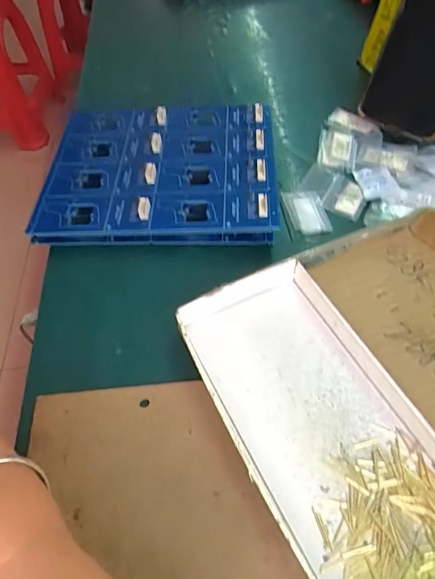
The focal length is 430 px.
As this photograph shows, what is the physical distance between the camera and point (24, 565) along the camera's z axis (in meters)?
0.143

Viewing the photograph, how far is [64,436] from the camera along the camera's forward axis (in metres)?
0.250

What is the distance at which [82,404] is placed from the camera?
26.0 cm

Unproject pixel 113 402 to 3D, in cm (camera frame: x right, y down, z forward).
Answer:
(-6.4, 6.9, 26.1)

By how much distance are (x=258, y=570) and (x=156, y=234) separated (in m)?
0.225

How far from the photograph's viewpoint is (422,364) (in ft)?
0.858

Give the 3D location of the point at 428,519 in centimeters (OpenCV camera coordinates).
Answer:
(10.7, 11.7, 21.6)

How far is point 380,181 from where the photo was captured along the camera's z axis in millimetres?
355

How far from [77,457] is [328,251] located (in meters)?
0.211

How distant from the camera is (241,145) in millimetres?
368

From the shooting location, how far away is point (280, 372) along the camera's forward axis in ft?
0.860

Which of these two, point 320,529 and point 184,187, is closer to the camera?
point 320,529

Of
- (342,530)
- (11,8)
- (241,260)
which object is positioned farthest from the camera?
(11,8)

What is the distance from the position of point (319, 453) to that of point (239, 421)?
4.7 cm

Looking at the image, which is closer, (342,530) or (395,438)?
(342,530)

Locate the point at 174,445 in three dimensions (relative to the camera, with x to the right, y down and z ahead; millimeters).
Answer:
(-25, 89, 242)

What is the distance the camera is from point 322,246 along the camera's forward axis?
0.991ft

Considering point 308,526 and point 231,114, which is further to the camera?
point 231,114

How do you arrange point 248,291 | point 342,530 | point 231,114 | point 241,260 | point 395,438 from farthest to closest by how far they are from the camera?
point 231,114, point 241,260, point 248,291, point 395,438, point 342,530

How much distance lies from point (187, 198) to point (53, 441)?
196 mm

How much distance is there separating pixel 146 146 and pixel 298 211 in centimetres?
14.7

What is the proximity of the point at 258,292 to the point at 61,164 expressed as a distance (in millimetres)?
210

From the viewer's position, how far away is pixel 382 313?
0.922 ft
